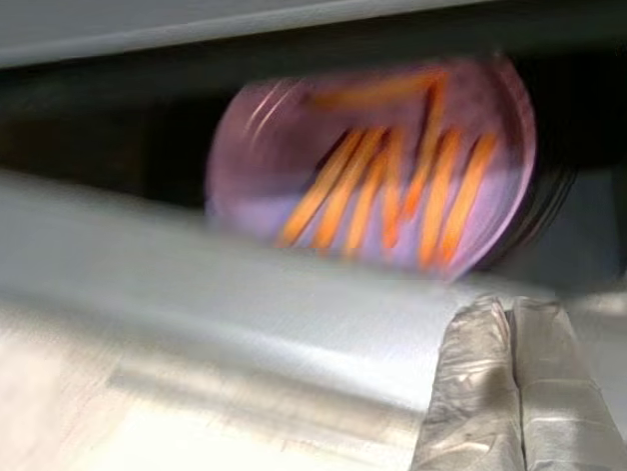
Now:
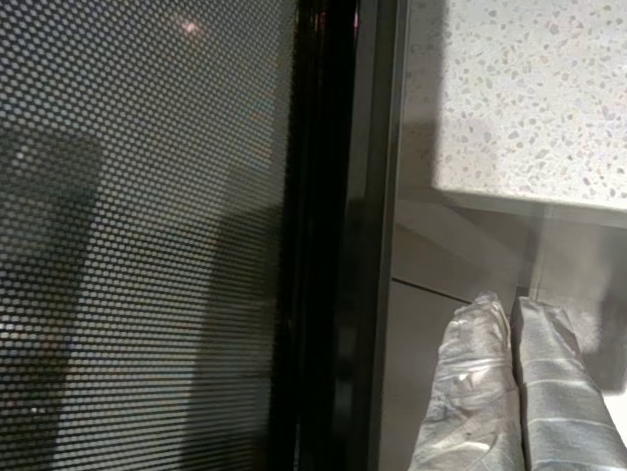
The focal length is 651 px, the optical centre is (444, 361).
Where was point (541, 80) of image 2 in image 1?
out of view
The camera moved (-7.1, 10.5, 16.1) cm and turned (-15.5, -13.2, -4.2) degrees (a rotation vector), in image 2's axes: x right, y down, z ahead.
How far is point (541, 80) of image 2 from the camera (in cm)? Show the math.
Same point in image 1: out of view, so can't triangulate
Depth by eye ≈ 31.0 cm
